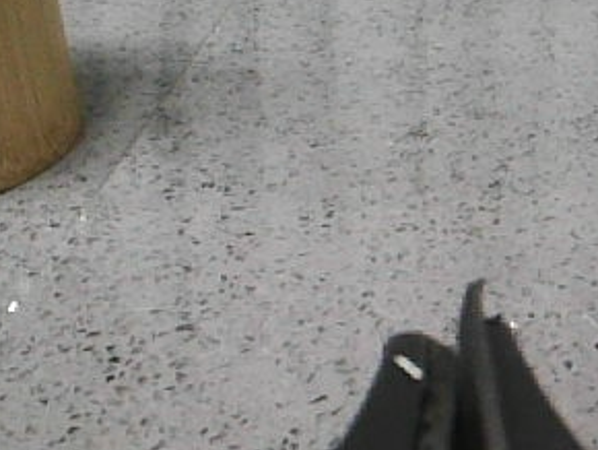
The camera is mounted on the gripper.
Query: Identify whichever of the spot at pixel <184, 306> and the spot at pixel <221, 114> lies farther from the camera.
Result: the spot at pixel <221, 114>
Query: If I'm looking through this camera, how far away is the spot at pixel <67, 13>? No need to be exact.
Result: 398 millimetres
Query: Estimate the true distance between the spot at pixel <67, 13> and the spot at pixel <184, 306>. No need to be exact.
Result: 193 millimetres
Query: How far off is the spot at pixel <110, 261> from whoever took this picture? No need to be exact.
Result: 263 millimetres
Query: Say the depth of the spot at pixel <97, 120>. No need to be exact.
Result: 324 millimetres
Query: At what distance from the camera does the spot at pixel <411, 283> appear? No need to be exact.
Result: 245 millimetres
